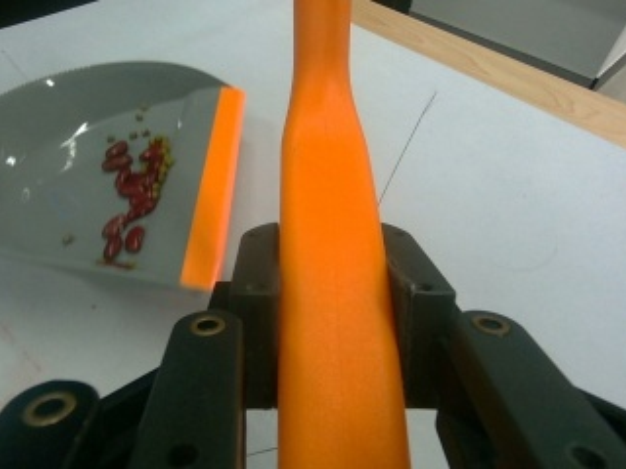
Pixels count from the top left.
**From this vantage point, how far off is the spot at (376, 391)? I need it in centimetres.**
Approx. 7.4 centimetres.

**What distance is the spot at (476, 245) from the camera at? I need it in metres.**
Approx. 0.258 metres.

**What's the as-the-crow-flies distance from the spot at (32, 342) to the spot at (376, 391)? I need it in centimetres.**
Approx. 20.4 centimetres.

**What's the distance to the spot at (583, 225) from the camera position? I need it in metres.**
Approx. 0.272 metres.

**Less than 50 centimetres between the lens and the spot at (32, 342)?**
Yep.

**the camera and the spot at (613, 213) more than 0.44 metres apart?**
Nope.

